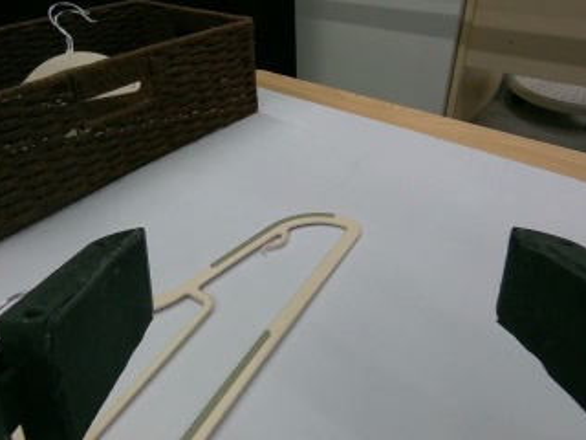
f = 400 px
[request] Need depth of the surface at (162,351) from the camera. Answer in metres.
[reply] ~0.267 metres
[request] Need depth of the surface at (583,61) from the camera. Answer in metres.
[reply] ~1.185 metres
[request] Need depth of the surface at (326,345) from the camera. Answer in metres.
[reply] ~0.264 metres
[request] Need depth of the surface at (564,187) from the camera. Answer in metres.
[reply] ~0.373 metres
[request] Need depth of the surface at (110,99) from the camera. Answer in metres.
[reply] ~0.387 metres
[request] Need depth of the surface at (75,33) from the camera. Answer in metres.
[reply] ~0.566 metres
